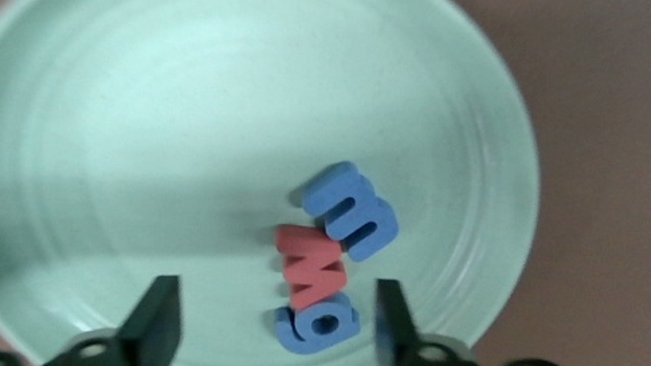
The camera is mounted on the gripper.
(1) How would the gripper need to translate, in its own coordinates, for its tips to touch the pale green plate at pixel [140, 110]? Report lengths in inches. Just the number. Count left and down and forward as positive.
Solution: 1.9, -2.5, 0.9
